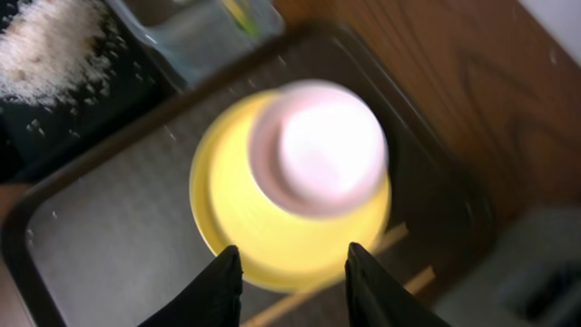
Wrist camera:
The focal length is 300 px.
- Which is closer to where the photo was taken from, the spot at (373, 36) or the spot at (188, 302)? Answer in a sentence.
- Of the spot at (373, 36) and the spot at (188, 302), the shallower in depth is the spot at (188, 302).
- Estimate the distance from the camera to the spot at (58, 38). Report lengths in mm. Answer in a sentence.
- The spot at (58, 38) appears at a camera distance of 321 mm.
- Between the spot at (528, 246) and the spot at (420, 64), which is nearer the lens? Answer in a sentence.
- Weighing the spot at (420, 64) against the spot at (528, 246) for camera distance, the nearer is the spot at (528, 246).
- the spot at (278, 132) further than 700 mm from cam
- no
